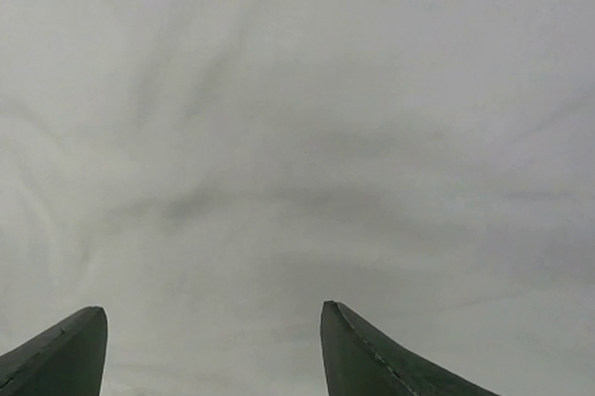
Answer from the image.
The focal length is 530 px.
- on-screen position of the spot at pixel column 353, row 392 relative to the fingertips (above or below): below
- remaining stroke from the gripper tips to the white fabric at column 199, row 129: 0.101 m
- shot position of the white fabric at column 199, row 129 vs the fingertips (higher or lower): higher
